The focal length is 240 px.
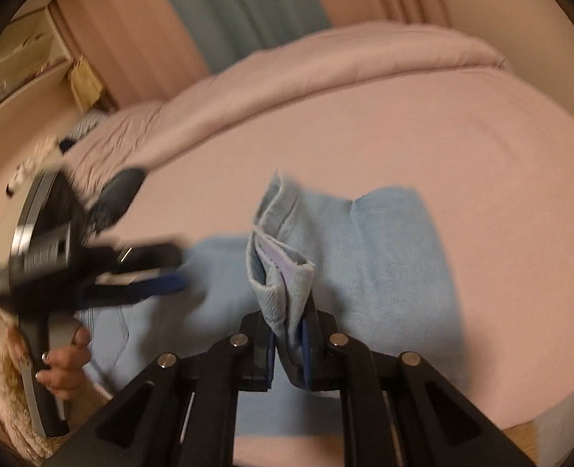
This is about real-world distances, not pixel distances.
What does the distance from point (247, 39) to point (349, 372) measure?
142.8 cm

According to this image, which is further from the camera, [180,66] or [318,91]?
[180,66]

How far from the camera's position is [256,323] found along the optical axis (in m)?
0.09

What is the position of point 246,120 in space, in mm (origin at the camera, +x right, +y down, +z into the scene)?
(-99, -278, 528)

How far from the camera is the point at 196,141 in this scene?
0.58m

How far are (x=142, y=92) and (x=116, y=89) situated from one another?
261 millimetres

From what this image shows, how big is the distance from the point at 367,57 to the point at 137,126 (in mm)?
1082

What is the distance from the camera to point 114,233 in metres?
0.51

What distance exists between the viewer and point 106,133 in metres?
0.84

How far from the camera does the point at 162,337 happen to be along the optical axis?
201 mm

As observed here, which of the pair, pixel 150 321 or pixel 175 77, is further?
pixel 175 77

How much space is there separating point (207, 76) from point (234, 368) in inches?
59.38

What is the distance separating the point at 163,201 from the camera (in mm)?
449

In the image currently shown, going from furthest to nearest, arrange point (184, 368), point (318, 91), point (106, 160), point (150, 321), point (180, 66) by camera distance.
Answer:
1. point (180, 66)
2. point (106, 160)
3. point (318, 91)
4. point (150, 321)
5. point (184, 368)

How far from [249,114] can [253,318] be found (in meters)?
0.53

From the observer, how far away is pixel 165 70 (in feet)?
3.51

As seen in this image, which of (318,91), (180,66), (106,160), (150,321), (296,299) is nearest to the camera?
(296,299)

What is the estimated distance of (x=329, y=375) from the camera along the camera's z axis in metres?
0.07

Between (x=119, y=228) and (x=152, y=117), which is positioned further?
(x=152, y=117)

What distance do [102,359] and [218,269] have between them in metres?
0.23

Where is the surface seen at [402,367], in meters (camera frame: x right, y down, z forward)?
(0.037, 0.043, 0.061)

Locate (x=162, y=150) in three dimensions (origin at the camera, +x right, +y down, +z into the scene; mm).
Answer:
(-374, -250, 605)

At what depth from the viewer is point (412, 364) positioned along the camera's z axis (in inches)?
2.39
